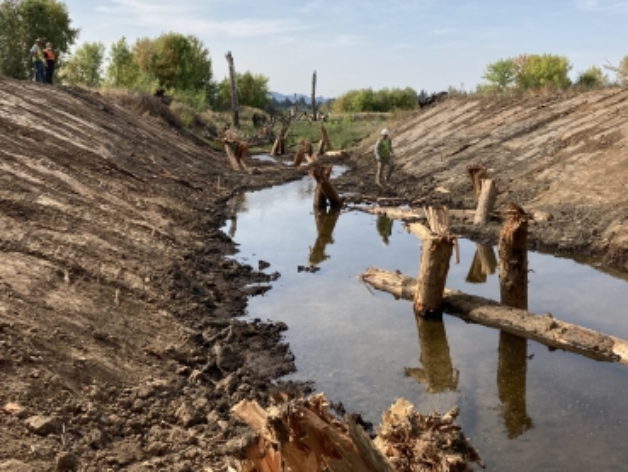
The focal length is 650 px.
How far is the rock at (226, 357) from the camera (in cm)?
821.1
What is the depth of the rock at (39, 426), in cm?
543.8
